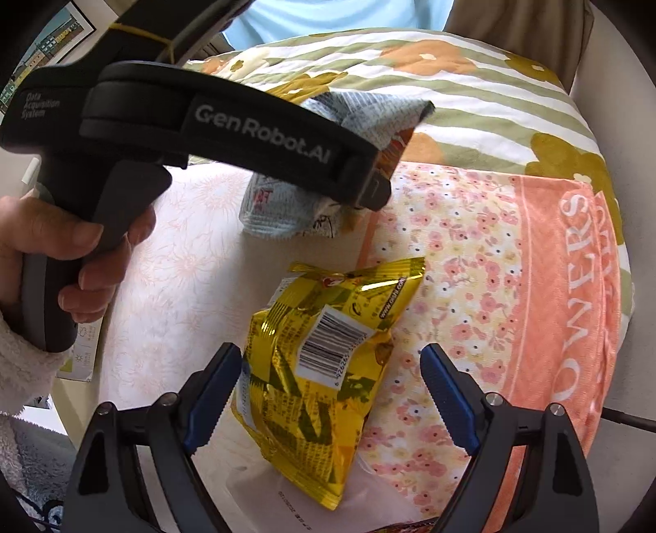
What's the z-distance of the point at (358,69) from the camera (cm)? It's roughly 49.7 cm from the lens.
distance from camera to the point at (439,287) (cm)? The camera is 13.8 cm from the point at (439,287).
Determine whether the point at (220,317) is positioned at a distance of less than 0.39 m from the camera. Yes
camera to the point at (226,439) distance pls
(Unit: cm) The camera is 14.0 cm from the point at (226,439).
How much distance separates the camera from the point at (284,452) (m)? I'd estimate 0.097 m.
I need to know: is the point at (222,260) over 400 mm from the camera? No
